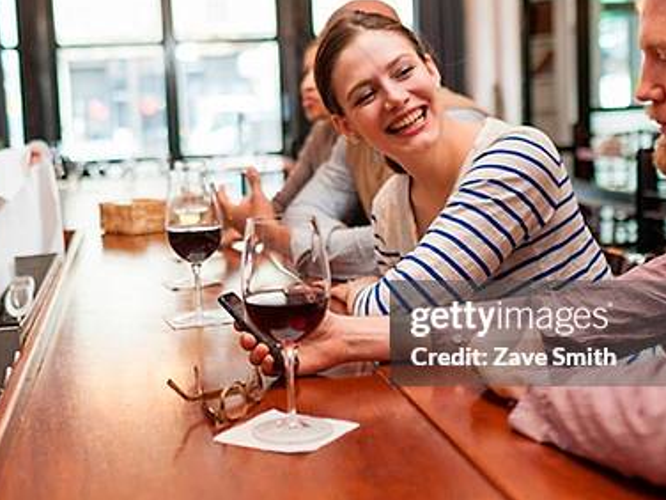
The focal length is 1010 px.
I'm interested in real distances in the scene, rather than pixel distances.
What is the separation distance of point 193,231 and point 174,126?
22.5ft

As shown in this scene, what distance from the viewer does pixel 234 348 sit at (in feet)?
4.45

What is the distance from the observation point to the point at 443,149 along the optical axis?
1.61 m

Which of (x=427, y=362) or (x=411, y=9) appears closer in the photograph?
(x=427, y=362)

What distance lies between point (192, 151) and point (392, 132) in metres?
6.91

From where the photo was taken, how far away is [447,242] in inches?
56.6

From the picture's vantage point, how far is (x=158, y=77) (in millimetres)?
8245

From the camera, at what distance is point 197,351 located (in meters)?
1.35

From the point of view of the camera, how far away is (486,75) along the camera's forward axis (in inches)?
327

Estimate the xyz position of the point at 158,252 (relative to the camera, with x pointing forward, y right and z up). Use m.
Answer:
(2.32, -0.40, -0.01)

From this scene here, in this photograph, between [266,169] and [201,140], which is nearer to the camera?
[266,169]

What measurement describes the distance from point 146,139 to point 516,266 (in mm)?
7106

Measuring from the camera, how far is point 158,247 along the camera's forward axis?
242 centimetres

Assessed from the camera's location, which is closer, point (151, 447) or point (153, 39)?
point (151, 447)

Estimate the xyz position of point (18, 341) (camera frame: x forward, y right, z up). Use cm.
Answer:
(150, -47, -14)

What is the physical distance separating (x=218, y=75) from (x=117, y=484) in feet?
25.3

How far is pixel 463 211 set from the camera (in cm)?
144

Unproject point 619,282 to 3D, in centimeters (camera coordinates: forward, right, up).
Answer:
(131, 37, -4)

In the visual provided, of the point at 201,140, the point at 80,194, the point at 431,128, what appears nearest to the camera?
the point at 431,128

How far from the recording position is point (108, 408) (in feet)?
3.57

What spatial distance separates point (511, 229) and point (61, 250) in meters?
1.37

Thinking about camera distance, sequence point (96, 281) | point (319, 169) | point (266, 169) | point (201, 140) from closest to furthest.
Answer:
point (96, 281)
point (319, 169)
point (266, 169)
point (201, 140)

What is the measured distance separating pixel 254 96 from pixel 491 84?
197cm
